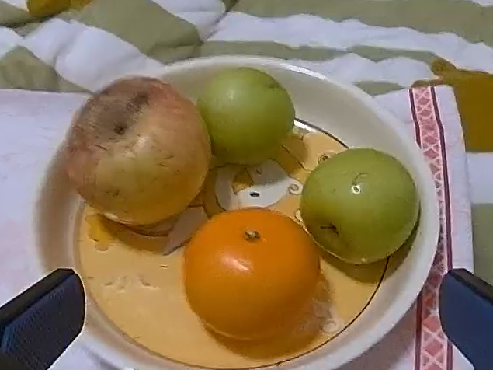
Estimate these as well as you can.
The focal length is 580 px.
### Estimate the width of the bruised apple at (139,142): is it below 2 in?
No

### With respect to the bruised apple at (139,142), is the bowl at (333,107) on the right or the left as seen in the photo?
right

